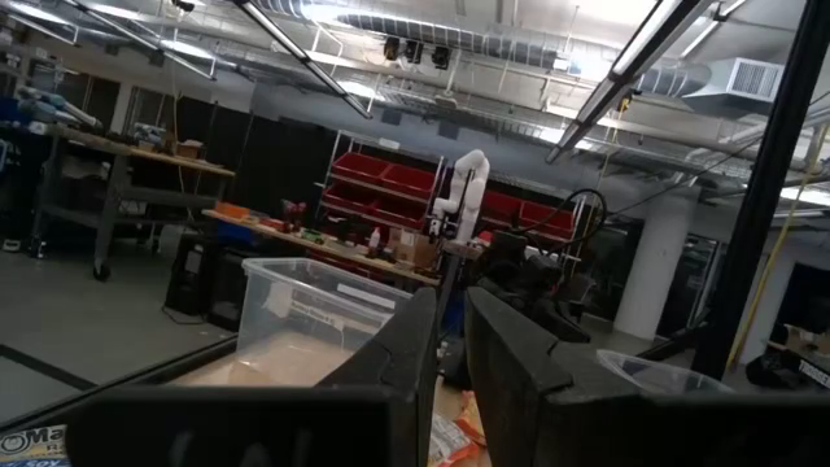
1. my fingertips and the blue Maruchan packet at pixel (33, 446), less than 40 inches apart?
Yes
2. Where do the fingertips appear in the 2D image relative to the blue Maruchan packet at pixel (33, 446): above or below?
Above
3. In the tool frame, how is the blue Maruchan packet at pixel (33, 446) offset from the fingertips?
Left 12.4 inches, down 8.4 inches and forward 6.2 inches
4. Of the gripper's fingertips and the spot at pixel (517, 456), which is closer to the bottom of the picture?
The spot at pixel (517, 456)
